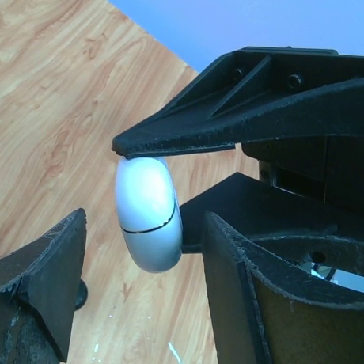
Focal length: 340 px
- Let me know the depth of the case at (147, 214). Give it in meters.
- 0.120 m
